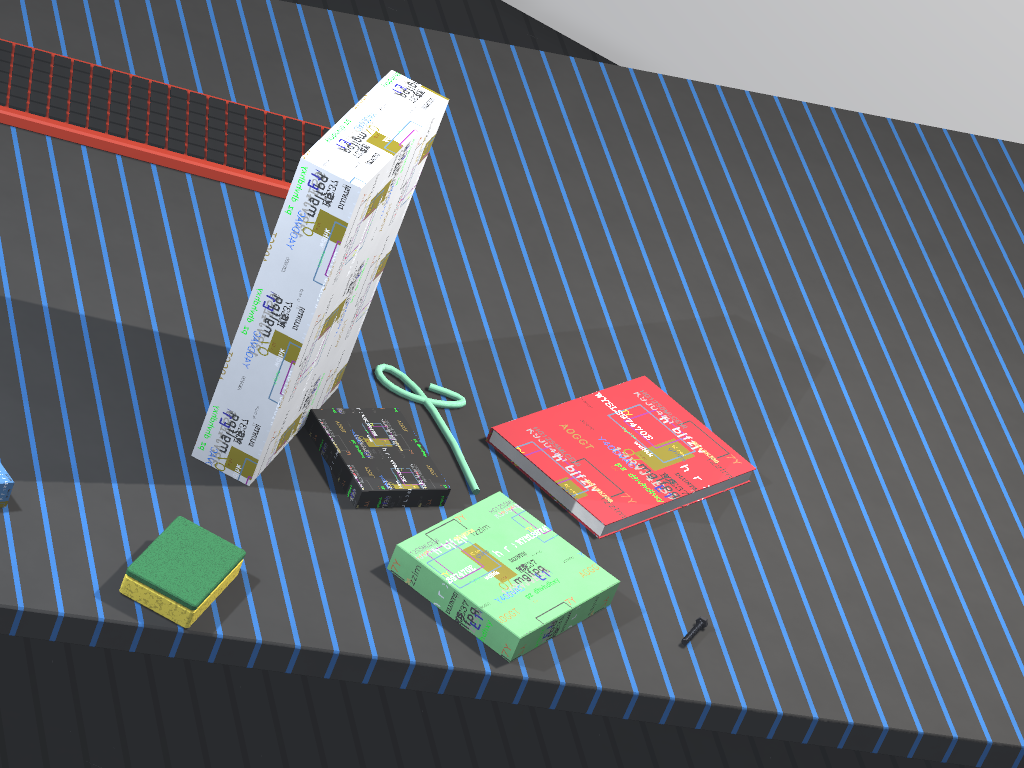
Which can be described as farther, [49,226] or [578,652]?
[49,226]

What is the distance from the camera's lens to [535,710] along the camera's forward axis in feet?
15.641

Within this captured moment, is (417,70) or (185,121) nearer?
(185,121)

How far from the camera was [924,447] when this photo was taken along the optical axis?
405.0 cm

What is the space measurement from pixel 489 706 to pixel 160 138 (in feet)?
3.243

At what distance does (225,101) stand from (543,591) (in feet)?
2.383

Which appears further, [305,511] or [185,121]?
[185,121]

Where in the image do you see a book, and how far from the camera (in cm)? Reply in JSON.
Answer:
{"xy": [620, 456], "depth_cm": 383.4}

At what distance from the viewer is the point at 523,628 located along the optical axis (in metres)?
3.555

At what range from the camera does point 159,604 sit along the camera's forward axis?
3446mm

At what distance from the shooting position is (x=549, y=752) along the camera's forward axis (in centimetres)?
471.4

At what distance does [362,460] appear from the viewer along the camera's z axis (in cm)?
368.6

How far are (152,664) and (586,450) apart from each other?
0.935m

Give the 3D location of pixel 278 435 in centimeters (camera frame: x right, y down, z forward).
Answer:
(-19.8, 4.4, 364.8)

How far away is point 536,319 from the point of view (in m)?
4.003

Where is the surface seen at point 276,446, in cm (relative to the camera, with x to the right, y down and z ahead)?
(-20.0, 5.3, 366.4)

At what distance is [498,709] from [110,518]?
1.277 meters

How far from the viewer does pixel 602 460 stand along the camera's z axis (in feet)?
12.528
